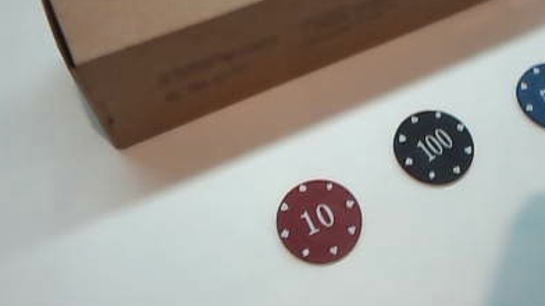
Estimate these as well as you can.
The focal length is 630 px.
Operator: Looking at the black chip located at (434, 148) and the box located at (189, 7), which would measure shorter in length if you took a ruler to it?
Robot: black chip
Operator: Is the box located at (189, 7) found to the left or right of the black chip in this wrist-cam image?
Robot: left
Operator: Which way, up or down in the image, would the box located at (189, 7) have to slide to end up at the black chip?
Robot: down
